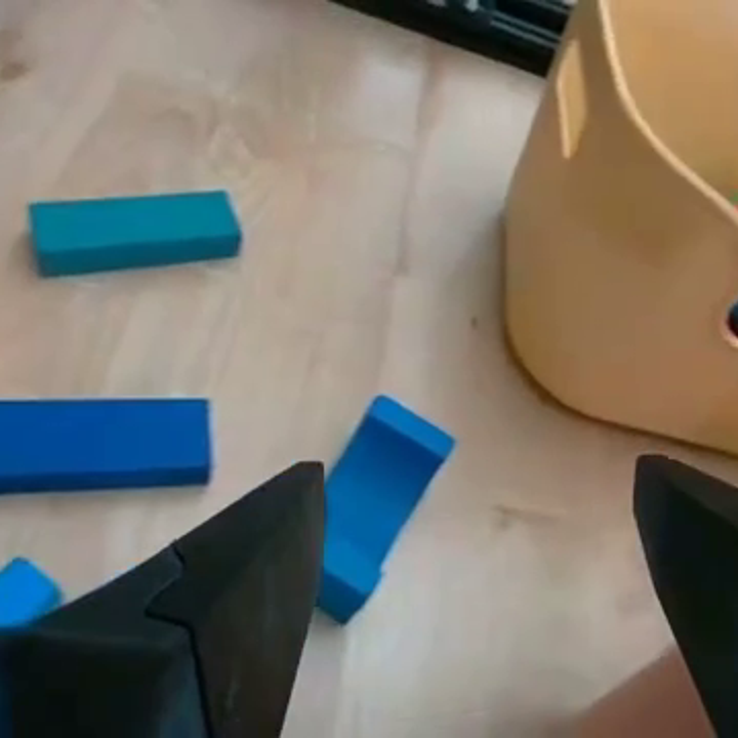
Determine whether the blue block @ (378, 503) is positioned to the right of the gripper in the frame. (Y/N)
N
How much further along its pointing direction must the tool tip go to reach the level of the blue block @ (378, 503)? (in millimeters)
about 87 mm
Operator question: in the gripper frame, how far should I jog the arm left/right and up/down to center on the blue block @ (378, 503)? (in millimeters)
left: 21 mm and down: 58 mm
